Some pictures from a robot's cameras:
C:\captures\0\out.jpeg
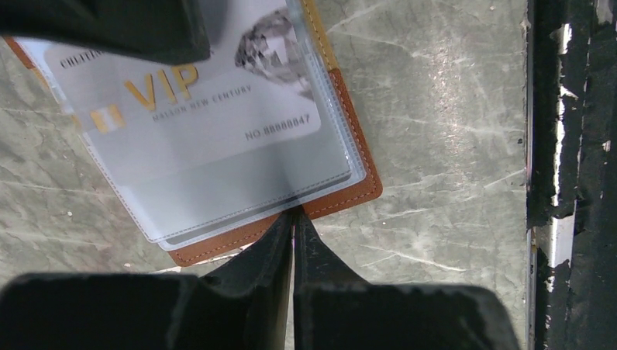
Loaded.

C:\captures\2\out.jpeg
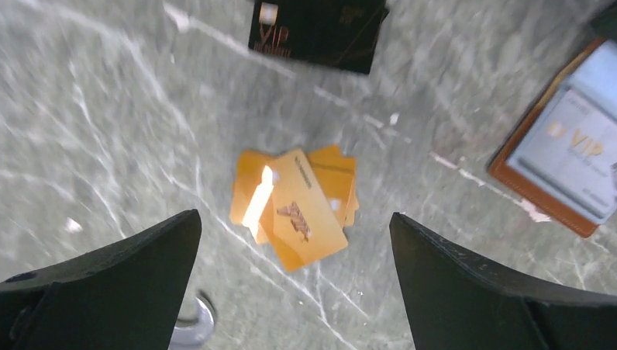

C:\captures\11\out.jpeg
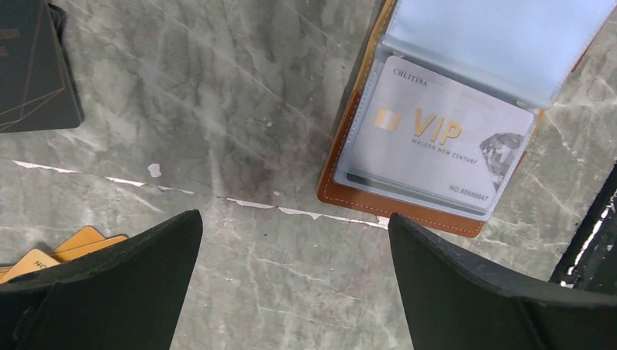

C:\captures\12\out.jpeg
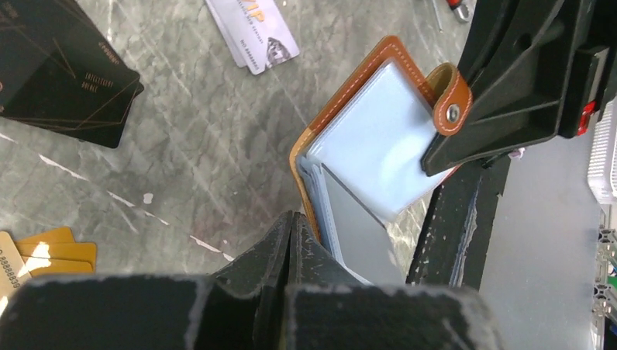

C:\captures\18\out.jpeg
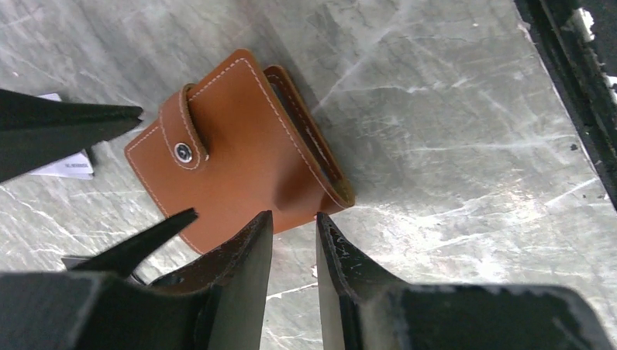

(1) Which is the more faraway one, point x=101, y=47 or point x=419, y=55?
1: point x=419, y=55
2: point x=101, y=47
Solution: 2
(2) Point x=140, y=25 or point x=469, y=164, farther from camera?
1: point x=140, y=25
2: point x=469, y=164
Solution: 1
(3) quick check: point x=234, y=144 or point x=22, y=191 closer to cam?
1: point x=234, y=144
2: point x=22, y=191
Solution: 1
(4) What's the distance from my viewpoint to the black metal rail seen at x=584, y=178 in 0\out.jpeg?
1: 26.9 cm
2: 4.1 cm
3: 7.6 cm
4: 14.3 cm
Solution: 4
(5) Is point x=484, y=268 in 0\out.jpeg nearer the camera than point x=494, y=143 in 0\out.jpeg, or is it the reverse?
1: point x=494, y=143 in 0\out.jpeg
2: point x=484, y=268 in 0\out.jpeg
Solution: 1
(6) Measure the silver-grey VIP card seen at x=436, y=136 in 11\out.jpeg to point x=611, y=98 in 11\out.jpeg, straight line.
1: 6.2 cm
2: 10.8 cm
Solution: 2
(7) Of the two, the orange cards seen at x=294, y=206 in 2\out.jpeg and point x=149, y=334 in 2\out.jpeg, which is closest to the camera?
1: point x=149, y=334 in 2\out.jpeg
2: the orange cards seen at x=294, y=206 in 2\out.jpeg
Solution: 1
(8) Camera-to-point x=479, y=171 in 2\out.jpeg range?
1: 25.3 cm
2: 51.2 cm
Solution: 1
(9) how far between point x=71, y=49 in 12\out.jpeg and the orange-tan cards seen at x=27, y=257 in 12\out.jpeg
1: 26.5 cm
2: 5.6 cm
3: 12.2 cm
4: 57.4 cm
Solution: 3
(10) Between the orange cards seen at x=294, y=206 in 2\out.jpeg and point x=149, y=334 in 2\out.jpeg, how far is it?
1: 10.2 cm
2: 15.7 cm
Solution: 2
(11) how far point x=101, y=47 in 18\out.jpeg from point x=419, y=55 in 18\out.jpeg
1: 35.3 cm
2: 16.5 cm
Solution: 2
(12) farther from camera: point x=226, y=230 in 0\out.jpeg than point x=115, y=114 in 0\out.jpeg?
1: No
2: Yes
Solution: 2
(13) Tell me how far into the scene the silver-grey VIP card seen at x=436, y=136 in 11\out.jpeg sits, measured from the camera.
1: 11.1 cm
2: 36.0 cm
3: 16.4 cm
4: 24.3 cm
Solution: 3
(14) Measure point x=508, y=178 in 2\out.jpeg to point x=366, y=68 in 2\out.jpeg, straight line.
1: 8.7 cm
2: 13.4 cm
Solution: 2
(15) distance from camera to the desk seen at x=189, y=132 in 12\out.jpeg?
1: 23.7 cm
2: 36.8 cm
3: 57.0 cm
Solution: 1
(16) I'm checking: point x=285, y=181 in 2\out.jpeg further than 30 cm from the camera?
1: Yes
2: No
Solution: 2
